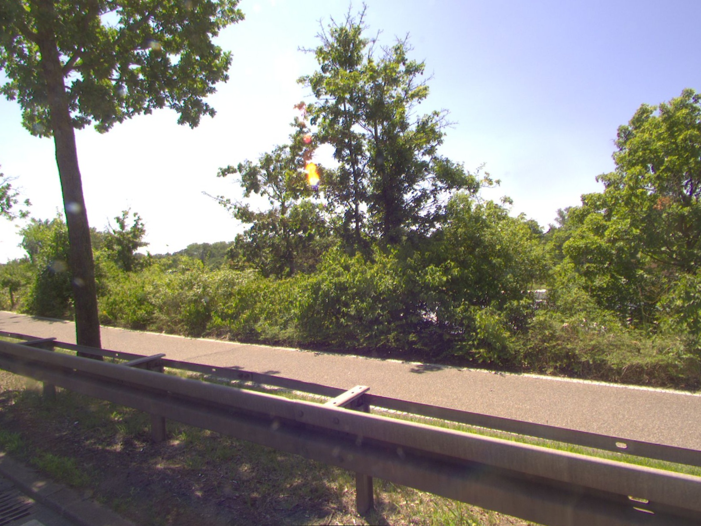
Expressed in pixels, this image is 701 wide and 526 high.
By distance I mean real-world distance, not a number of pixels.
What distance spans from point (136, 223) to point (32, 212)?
5283 mm

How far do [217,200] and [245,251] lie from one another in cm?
232

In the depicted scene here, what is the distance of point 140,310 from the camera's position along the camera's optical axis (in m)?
9.88

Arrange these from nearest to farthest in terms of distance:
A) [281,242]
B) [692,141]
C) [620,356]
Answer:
[620,356] → [692,141] → [281,242]

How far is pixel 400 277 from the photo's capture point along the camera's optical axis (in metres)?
6.85

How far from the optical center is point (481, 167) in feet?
24.0

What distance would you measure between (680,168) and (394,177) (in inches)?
184

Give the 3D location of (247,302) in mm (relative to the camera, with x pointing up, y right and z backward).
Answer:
(-756, -2047, -8502)

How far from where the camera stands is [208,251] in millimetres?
9877

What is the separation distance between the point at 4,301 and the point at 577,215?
60.7 ft

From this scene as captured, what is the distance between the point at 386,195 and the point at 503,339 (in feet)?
14.7

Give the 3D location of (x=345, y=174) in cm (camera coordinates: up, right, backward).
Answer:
(172, -9, -868)

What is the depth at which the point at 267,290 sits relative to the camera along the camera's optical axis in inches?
353

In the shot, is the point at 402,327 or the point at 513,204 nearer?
the point at 402,327

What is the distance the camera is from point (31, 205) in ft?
45.3

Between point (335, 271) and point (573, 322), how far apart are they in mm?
3714

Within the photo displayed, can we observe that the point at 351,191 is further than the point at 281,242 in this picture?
No

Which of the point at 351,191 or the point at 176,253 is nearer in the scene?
the point at 351,191

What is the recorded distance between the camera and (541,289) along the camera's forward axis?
696 centimetres

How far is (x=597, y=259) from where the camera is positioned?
680cm

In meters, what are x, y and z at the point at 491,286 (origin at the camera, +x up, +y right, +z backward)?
(-0.34, 2.11, -6.52)

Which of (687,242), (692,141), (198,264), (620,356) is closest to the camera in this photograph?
(620,356)

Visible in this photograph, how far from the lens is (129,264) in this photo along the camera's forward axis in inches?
767
